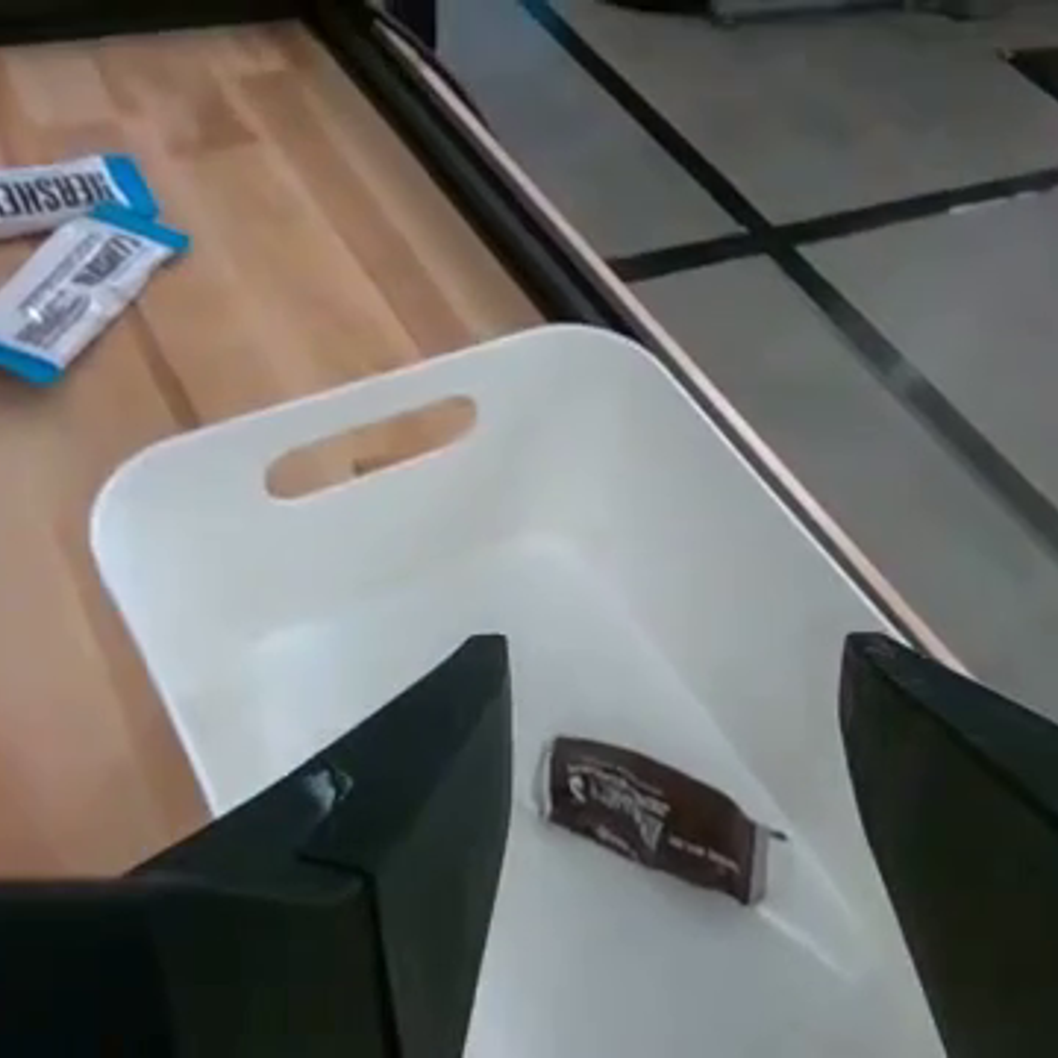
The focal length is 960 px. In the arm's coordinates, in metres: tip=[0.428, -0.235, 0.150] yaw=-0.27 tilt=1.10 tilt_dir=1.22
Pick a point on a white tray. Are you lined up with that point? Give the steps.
White tray: at (409, 530)
Going straight down, the gripper lands at: (557, 1029)
Offset right in the image ≈ -0.050 m
Offset up in the image ≈ 0.118 m
Image right, in the arm's axes = (cos(yaw), sin(yaw)) = (cos(-0.27), sin(-0.27)) = (0.964, -0.267)
Image up, in the arm's axes = (-sin(yaw), cos(yaw)) = (0.267, 0.964)
Move = offset right × image right + offset up × image up = -0.050 × (0.964, -0.267) + 0.118 × (0.267, 0.964) = (-0.017, 0.127) m
Target = tip + move = (0.428, -0.235) + (-0.017, 0.127) = (0.411, -0.108) m
Length of the move = √((-0.017)² + 0.127²) = 0.128 m
Lined up (within 0.02 m)? 0.128 ≥ 0.02, so no
